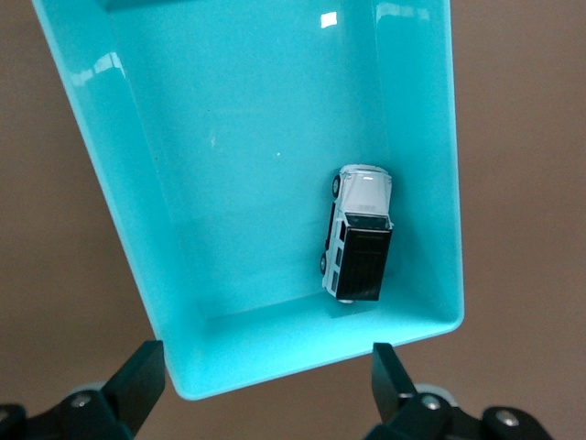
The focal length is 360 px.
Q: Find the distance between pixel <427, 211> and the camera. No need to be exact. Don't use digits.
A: Twelve inches
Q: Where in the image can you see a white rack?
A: No white rack in this image
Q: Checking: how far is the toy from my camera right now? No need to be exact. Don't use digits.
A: Twelve inches
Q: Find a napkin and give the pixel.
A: Not visible
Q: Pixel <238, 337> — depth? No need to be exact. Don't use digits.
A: Thirteen inches
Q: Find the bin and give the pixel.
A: <248, 156>
